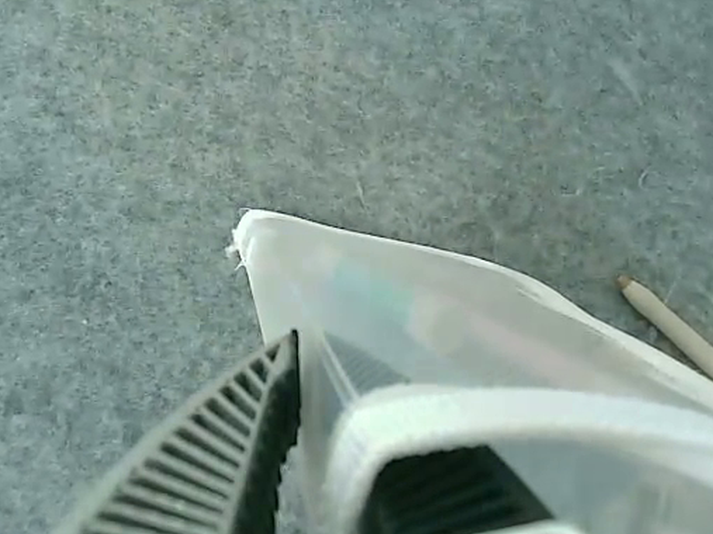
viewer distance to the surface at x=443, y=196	30 cm
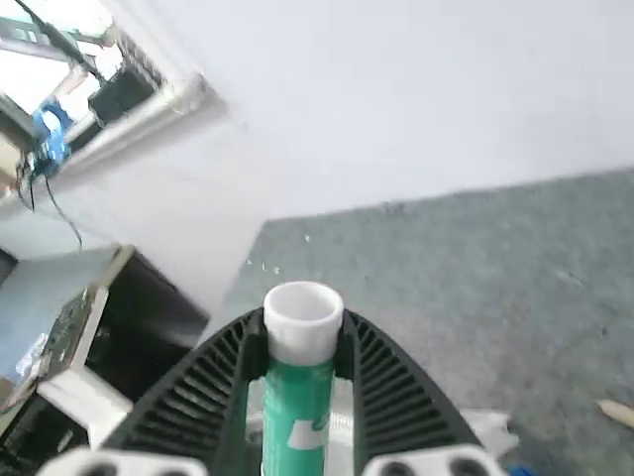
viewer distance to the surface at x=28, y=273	159 cm
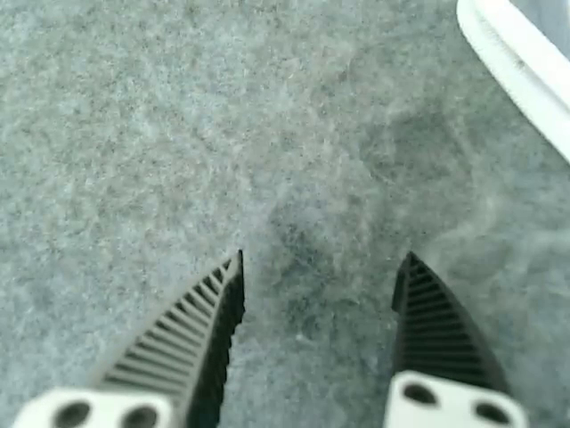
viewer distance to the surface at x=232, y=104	17 cm
